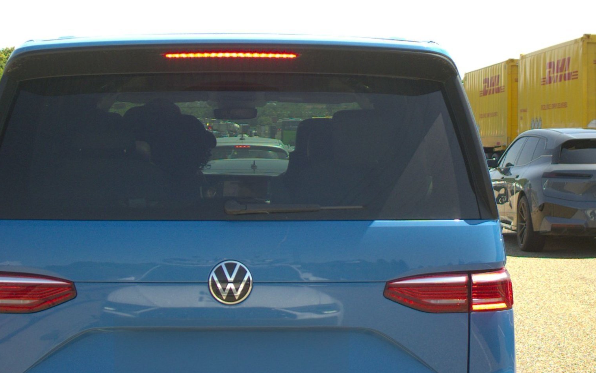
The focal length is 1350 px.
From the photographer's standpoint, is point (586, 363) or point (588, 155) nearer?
point (586, 363)

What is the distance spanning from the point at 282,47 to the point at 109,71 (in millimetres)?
683

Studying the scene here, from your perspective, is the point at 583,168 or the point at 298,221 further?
the point at 583,168

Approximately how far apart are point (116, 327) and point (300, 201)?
672 mm

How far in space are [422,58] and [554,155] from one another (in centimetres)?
1423

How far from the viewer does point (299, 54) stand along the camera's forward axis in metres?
4.04

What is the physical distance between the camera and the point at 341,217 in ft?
13.4

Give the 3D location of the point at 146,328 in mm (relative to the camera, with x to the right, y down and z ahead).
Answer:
(-449, 416, 3998)

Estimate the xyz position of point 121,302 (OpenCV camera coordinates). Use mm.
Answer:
(-525, 342, 4012)

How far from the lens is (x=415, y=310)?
406 cm

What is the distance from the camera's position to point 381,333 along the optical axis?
4.09 m

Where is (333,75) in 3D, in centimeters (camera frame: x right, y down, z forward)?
(11, -33, 409)

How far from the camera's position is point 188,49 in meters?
4.67

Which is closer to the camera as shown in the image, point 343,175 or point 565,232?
point 343,175

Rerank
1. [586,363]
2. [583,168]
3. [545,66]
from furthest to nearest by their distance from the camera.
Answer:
1. [545,66]
2. [583,168]
3. [586,363]

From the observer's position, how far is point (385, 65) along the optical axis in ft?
13.1

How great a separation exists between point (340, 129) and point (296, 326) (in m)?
0.62

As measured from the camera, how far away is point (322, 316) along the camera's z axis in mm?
4033

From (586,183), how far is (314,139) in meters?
13.9

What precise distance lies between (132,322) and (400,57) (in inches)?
45.7

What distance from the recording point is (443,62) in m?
4.18

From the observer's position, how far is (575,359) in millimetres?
9533

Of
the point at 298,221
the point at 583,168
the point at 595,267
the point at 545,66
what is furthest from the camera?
the point at 545,66
